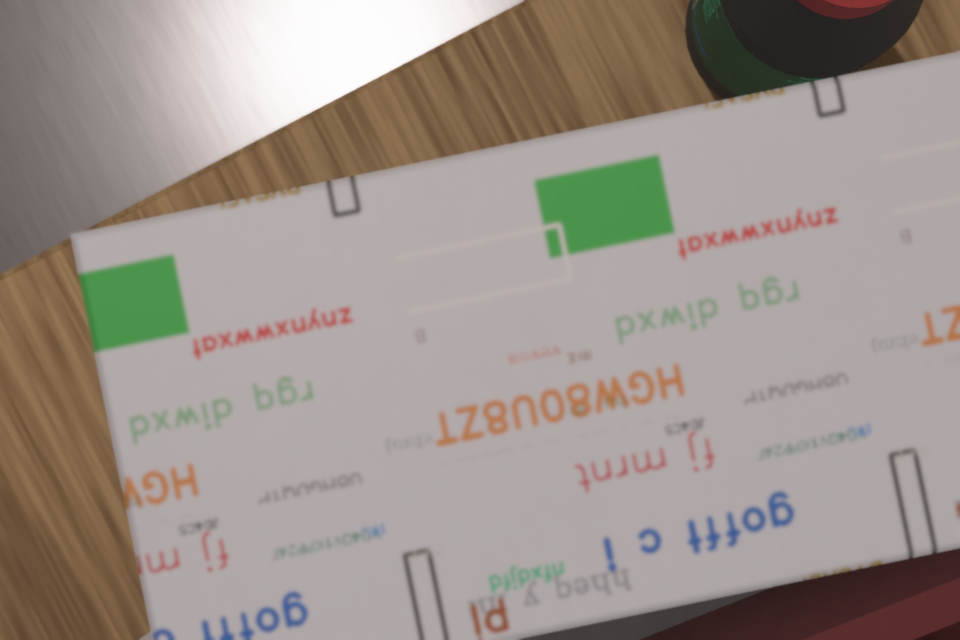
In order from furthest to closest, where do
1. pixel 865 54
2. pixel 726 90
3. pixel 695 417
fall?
pixel 726 90 > pixel 865 54 > pixel 695 417

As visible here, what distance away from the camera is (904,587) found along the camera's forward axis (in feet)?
1.411

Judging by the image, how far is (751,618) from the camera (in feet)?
1.519

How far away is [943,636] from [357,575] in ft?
1.012

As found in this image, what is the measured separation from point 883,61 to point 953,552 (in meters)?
0.134

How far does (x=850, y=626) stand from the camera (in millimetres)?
418

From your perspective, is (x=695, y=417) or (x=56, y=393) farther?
(x=56, y=393)

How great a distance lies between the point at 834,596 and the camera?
45.0cm

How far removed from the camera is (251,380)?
0.219 m

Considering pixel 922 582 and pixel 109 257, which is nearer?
pixel 109 257

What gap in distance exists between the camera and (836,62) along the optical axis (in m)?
0.413

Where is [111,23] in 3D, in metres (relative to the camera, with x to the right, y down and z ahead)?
(-0.246, -0.198, 1.241)

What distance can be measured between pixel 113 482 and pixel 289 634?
11.25 inches

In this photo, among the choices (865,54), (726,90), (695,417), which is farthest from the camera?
(726,90)

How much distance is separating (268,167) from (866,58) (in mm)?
164

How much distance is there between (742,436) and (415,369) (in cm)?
3.9

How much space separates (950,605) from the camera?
41.8 centimetres

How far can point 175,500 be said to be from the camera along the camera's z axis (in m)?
0.218

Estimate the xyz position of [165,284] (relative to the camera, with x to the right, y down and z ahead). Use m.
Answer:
(-0.037, -0.004, 0.219)

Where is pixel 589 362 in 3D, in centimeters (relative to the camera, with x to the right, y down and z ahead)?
(1.3, 0.5, 21.9)

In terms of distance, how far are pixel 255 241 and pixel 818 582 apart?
29.0 centimetres

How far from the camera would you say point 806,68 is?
1.365 ft
